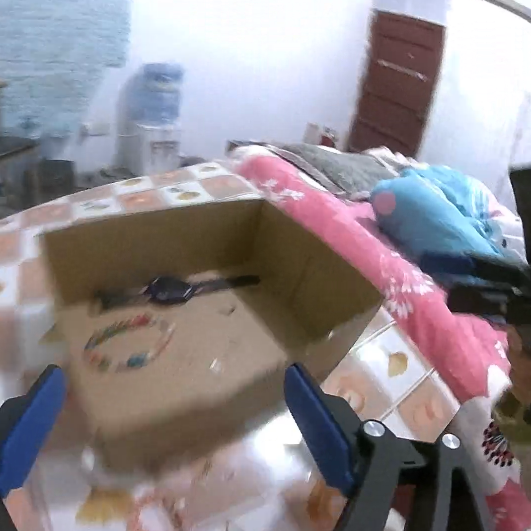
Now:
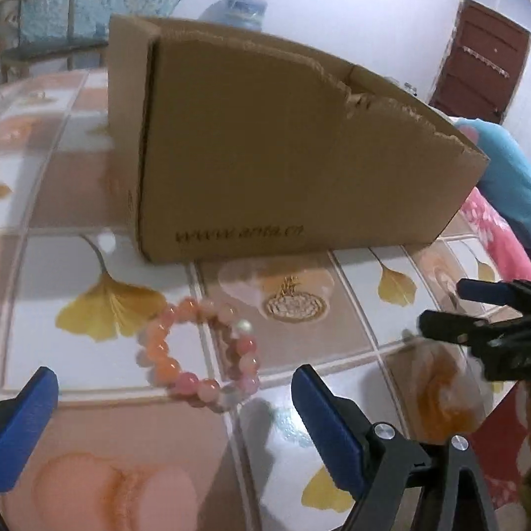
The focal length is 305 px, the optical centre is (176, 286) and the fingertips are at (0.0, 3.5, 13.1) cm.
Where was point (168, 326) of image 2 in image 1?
[138, 511]
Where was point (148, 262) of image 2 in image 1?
[115, 470]
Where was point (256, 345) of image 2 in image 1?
[190, 513]
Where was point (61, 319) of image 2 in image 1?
[78, 519]
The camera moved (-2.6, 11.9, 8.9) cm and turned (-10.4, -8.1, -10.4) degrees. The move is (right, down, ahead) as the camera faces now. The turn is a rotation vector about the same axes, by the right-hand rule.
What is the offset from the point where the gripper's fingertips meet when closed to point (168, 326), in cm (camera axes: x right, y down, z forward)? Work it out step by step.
Match in image 1: (138, 511)
Lens distortion: too large to triangulate
Depth ≈ 13.9 cm
Right of the camera = (x - centre x) * depth / focal length = (168 - 176) * 13.9 / 305 = -0.4 cm
Down from the camera = (y - centre y) * depth / focal length = (326 - 286) * 13.9 / 305 = 1.8 cm
From the fingertips = (right, down, depth) - fingertips = (-0.4, 1.8, 13.9) - (0.0, 3.5, 13.1) = (-0.4, -1.7, 0.8) cm
Is that point where the fingertips would close? maybe
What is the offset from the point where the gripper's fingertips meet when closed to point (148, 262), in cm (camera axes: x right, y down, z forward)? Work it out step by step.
Match in image 1: (115, 470)
Lens distortion: too large to triangulate
Depth ≈ 16.1 cm
Right of the camera = (x - centre x) * depth / focal length = (148 - 176) * 16.1 / 305 = -1.5 cm
Down from the camera = (y - centre y) * depth / focal length = (262 - 286) * 16.1 / 305 = -1.3 cm
From the fingertips = (right, down, depth) - fingertips = (-1.5, -1.3, 16.1) - (0.0, 3.5, 13.1) = (-1.5, -4.8, 3.0) cm
Is that point where the fingertips would close? no
